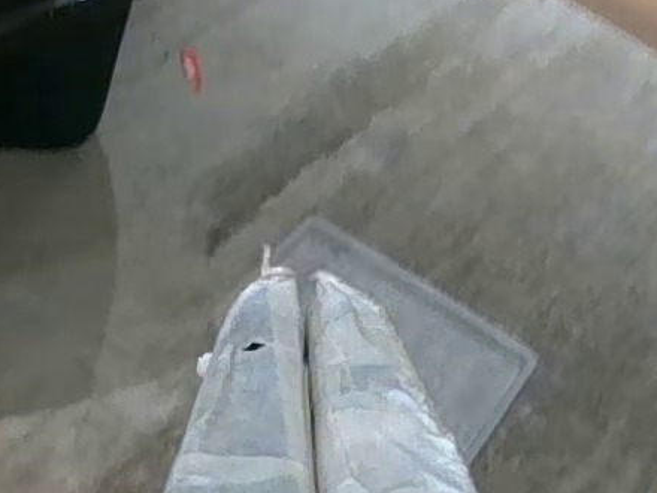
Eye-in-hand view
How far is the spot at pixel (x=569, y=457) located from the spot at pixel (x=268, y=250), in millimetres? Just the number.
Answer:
349
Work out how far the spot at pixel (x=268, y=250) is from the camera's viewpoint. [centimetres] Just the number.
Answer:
98.2
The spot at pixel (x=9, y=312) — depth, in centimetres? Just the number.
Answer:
87.4
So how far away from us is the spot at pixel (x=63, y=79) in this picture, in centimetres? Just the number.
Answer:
95.2
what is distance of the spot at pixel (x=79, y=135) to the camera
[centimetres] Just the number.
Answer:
102.3
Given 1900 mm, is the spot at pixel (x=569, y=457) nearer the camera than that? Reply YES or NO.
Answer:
YES.
